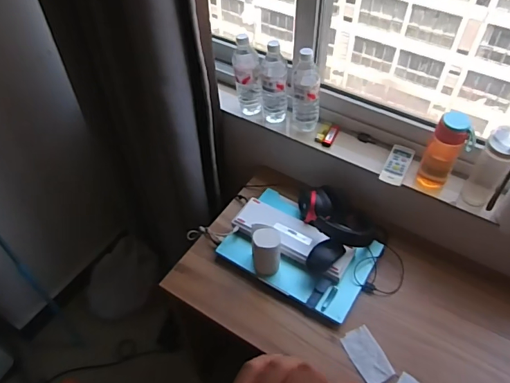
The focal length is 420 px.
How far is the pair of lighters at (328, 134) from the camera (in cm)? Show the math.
Edges: (333, 124), (322, 147)
True span across the line of sight ≈ 7.0 cm
Span in pixels = √((333 − 322)² + (147 − 124)²) = 25 px
Depth = focal length × true span / span in pixels = 420 × 7.0 / 25 = 117.6 cm
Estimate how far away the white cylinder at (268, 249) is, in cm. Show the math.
Edges: (264, 227), (268, 277)
True span across the line of sight ≈ 12.0 cm
Span in pixels = √((268 − 264)² + (277 − 227)²) = 50 px
Depth = focal length × true span / span in pixels = 420 × 12.0 / 50 = 100.8 cm
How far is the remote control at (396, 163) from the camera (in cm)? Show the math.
Edges: (405, 146), (388, 184)
True span across the line of sight ≈ 10.3 cm
Span in pixels = √((405 − 388)² + (184 − 146)²) = 42 px
Depth = focal length × true span / span in pixels = 420 × 10.3 / 42 = 103.0 cm
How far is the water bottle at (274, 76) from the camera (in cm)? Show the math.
Edges: (274, 39), (273, 124)
True span across the line of sight ≈ 22.4 cm
Span in pixels = √((274 − 273)² + (124 − 39)²) = 85 px
Depth = focal length × true span / span in pixels = 420 × 22.4 / 85 = 110.7 cm
